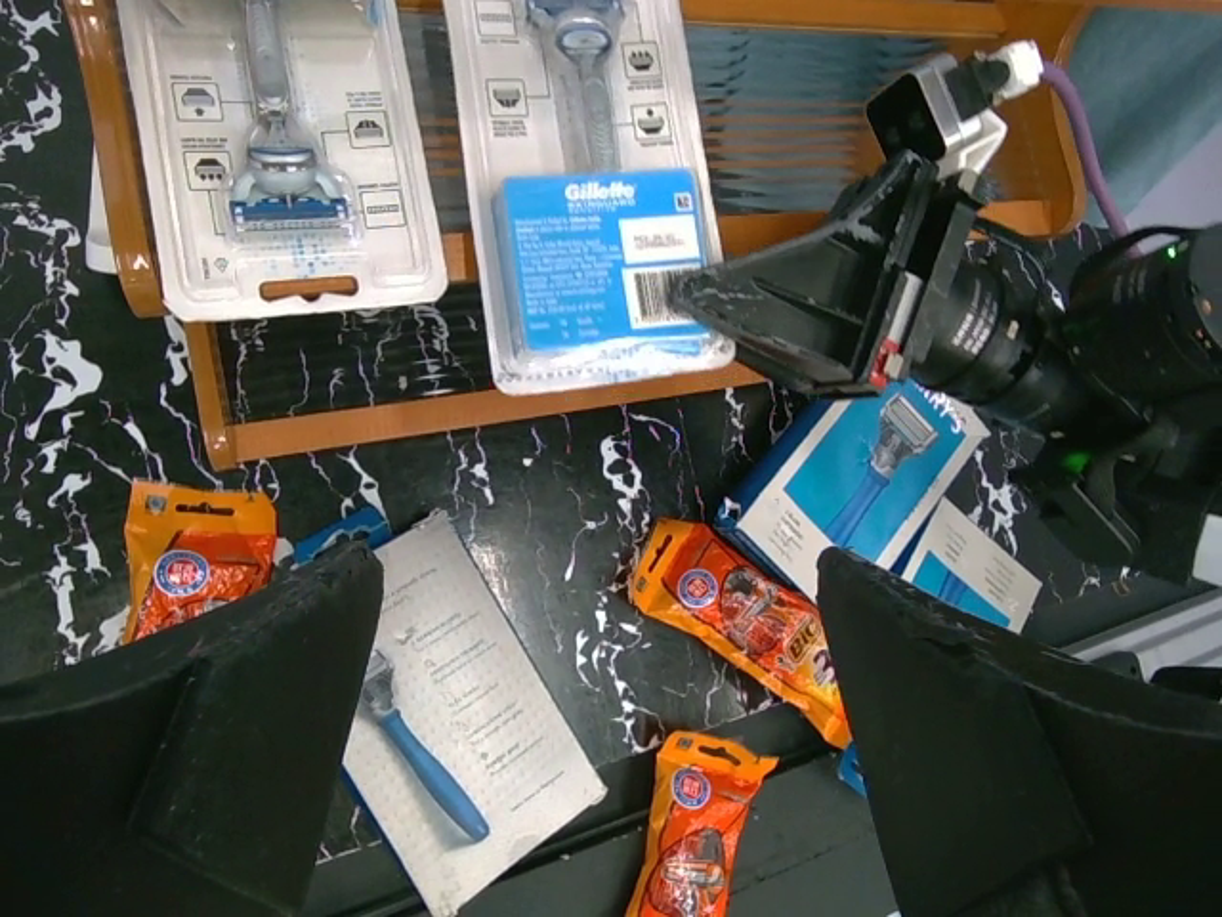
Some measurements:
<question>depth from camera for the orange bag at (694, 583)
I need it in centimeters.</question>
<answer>47.7cm.</answer>
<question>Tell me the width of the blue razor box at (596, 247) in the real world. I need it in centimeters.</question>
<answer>8.1cm.</answer>
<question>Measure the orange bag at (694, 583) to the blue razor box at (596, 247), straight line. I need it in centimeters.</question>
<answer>25.1cm.</answer>
